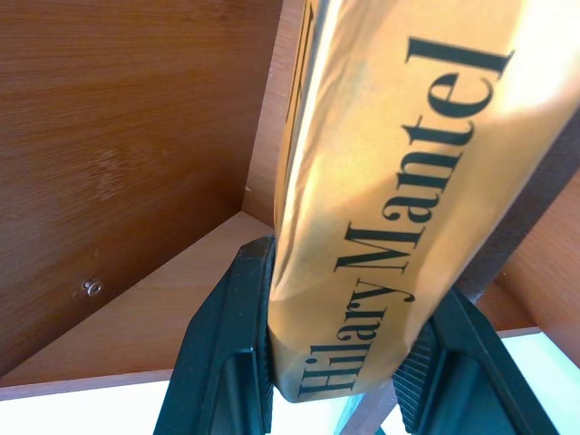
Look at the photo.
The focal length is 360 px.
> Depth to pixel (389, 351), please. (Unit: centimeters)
6.7cm
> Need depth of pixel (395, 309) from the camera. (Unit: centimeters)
6.2cm
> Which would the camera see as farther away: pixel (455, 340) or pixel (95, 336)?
Pixel (95, 336)
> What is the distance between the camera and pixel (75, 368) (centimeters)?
17.2cm
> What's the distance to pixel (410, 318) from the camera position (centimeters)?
6.3cm
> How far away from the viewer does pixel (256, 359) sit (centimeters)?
5.9cm
